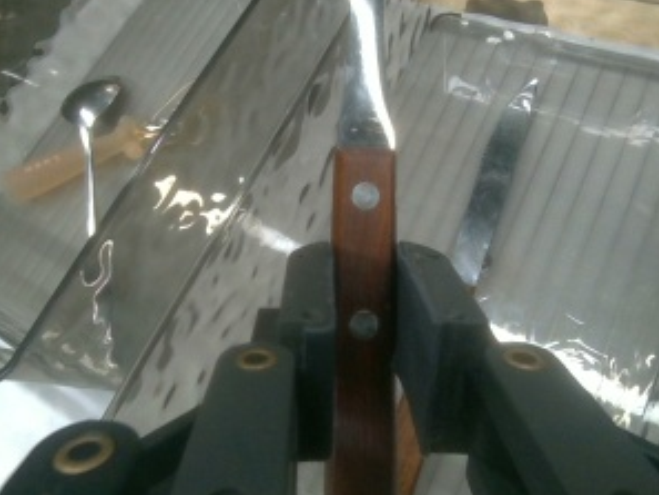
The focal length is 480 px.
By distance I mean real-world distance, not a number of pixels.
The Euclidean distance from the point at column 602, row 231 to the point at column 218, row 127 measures 170 millimetres.
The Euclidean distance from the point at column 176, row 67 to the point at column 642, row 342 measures 280 millimetres.
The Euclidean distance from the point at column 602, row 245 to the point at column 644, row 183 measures 36 millimetres.
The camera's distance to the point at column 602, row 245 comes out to 207 millimetres.
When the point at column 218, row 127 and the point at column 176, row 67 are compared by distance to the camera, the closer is the point at column 218, row 127.
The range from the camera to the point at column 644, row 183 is 213 millimetres.
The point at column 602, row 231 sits 209 millimetres from the camera.
